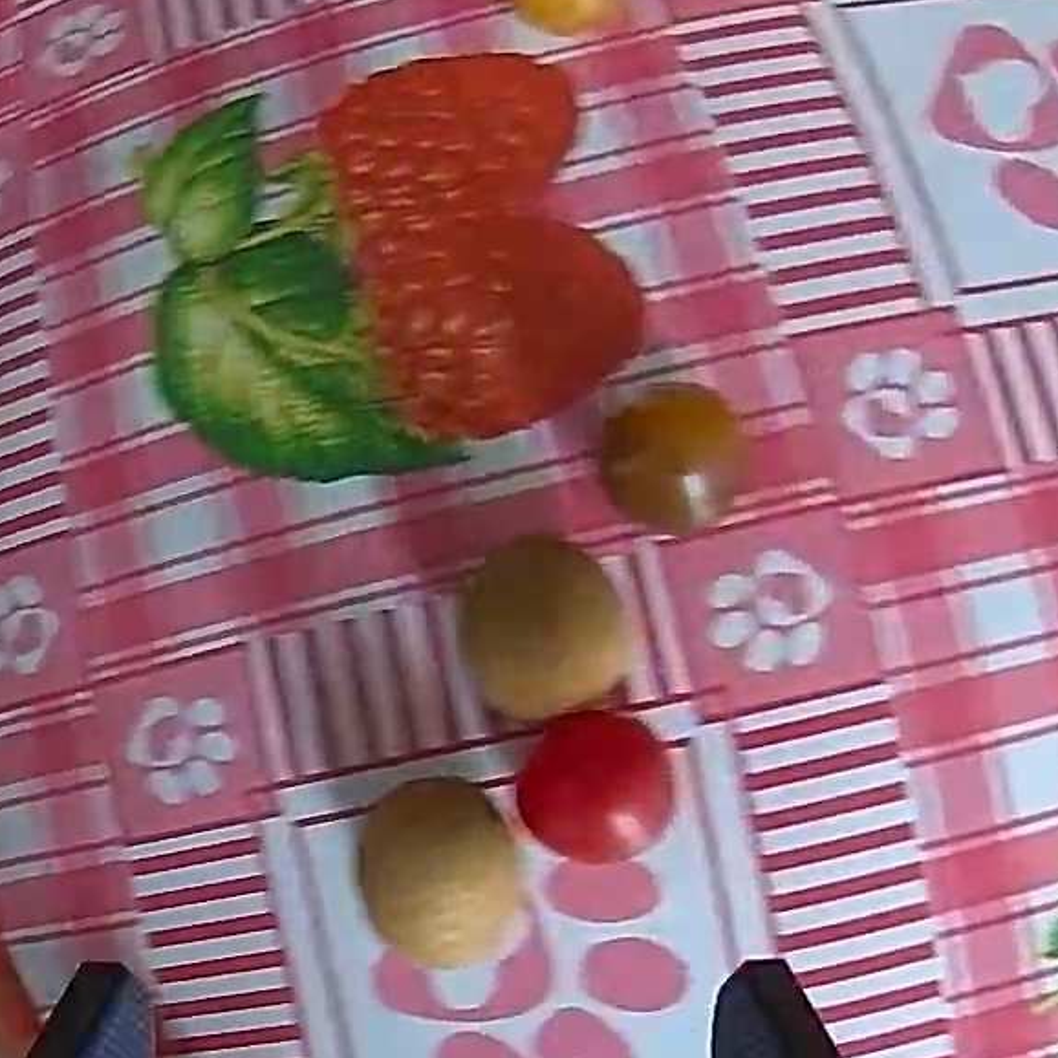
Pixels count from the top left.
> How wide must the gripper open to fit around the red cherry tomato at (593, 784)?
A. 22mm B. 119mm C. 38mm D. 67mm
A.
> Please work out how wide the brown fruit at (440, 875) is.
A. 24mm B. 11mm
A.
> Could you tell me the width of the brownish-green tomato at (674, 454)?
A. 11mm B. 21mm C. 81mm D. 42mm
B.
